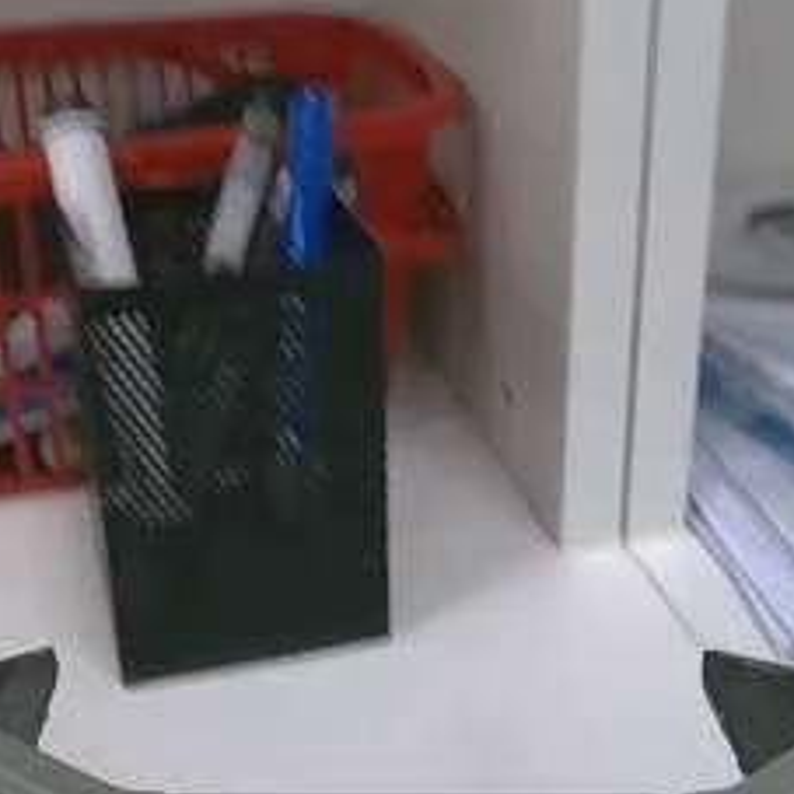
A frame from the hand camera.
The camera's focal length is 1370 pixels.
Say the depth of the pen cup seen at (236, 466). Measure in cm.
32.6 cm
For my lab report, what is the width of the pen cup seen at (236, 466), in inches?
2.8 in
